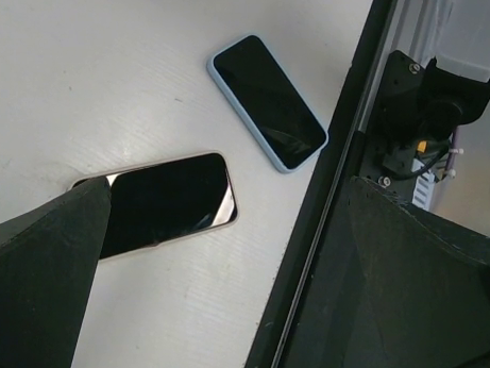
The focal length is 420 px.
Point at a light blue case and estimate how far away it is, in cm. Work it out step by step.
Location: (269, 102)
Opposite edges: (228, 47), (307, 159)
Size in the image = sqrt((307 - 228)^2 + (159 - 47)^2) = 137 px
Physical size ≈ 14.7 cm
Distance from the camera = focal length * physical size / size in the image = 420 * 14.7 / 137 = 45.1 cm
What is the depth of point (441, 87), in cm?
40.2
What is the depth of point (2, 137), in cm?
34.6
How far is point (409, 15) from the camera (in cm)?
59.0
